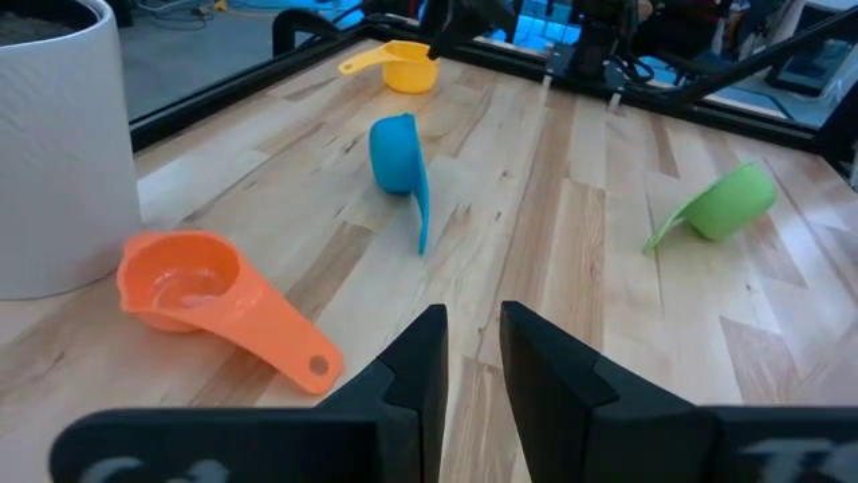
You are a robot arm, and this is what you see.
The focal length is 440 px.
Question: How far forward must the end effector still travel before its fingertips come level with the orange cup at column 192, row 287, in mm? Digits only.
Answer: 136

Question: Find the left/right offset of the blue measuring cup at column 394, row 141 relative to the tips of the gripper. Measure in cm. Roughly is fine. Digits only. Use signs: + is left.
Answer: +4

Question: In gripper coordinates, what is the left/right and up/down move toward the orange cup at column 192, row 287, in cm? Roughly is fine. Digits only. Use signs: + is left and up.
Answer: [+15, -6]

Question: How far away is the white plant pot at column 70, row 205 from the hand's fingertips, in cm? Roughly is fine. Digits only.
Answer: 24

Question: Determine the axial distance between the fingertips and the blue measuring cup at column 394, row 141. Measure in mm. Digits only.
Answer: 256

